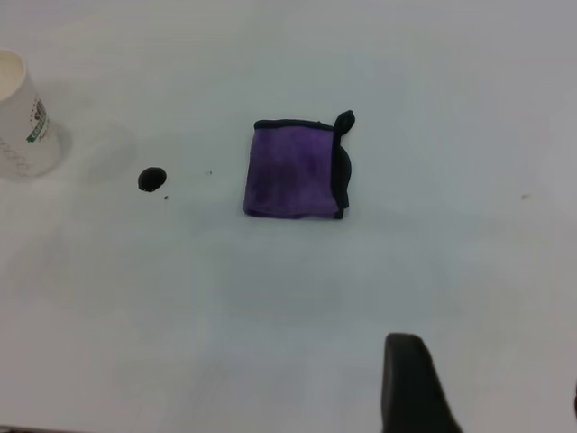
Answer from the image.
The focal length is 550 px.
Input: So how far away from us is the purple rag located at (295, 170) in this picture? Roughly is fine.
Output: 59 cm
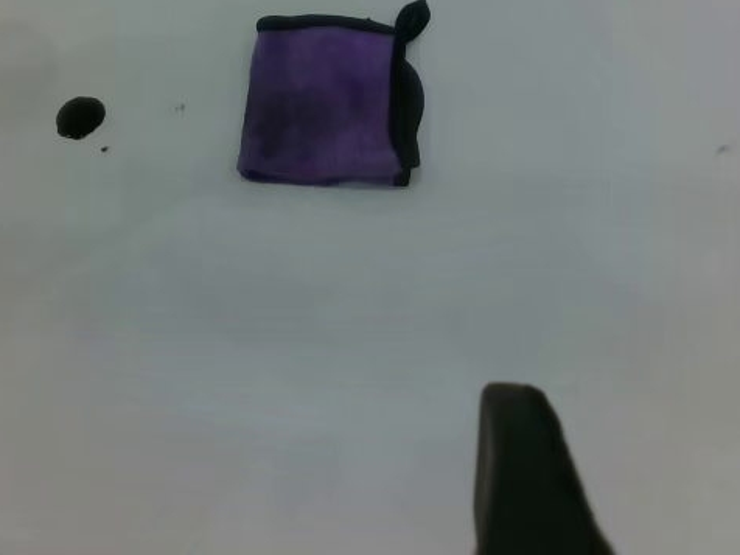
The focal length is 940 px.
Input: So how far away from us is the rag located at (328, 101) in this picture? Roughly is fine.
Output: 59 cm
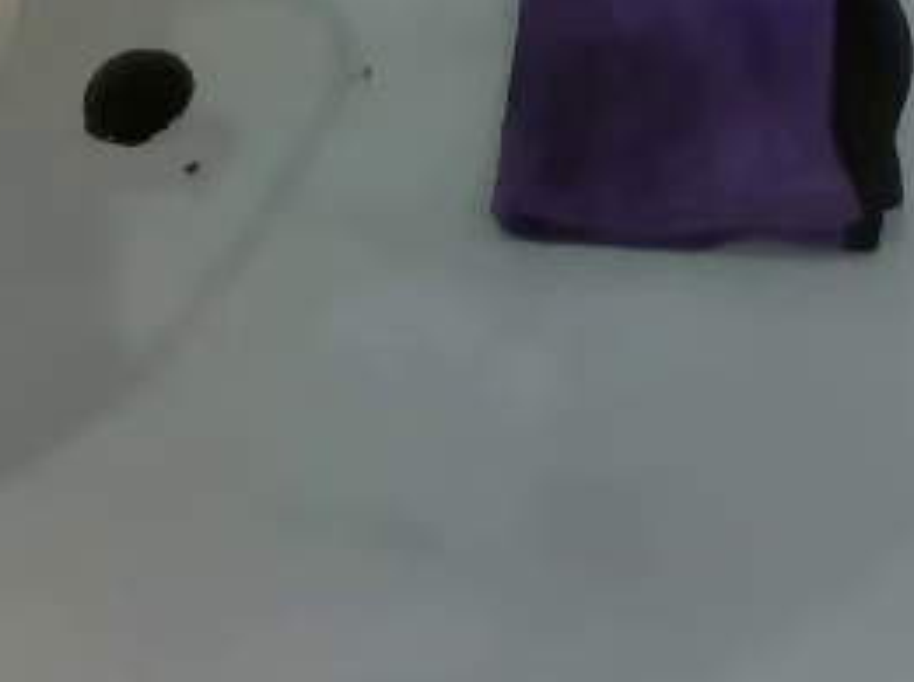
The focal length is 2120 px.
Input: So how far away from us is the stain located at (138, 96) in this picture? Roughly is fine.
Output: 61 cm
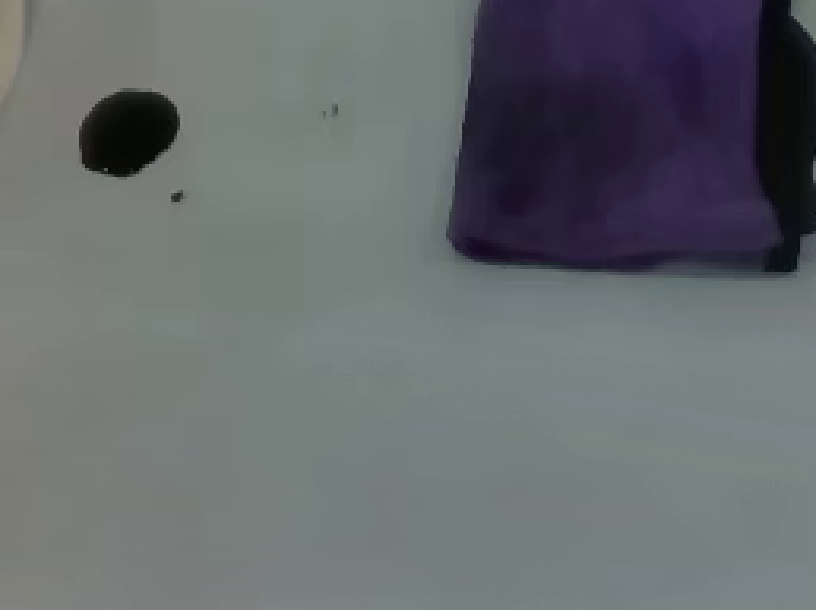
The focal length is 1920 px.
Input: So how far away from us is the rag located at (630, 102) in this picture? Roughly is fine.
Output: 59 cm
